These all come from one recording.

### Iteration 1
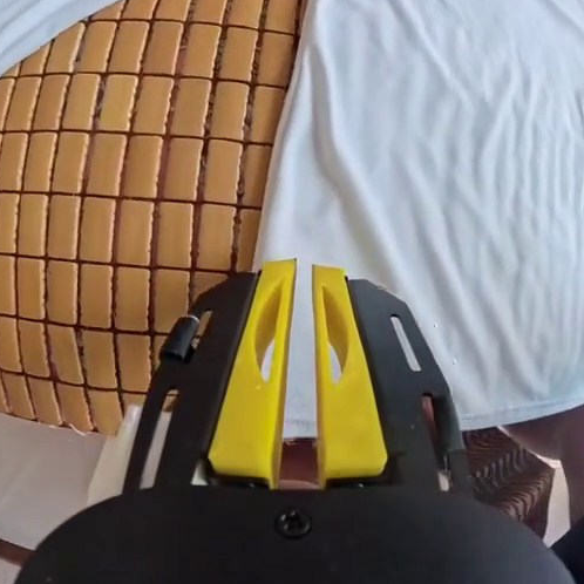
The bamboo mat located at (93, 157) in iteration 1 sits 0.21m from the camera.

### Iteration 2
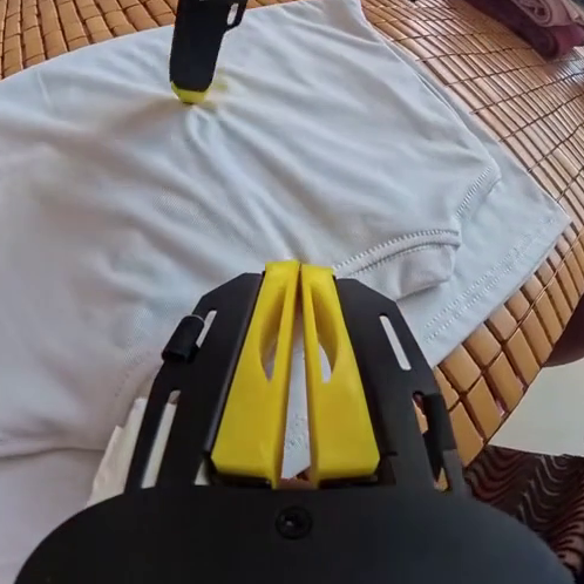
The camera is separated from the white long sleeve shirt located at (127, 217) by 0.22m.
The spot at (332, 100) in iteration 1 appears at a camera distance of 0.23m.
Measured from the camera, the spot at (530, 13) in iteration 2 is 0.41m away.
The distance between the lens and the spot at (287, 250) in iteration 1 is 0.24m.
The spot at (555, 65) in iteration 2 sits 0.48m from the camera.
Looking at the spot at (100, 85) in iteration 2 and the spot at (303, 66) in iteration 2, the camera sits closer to the spot at (100, 85) in iteration 2.
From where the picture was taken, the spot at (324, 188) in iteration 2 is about 0.25m away.
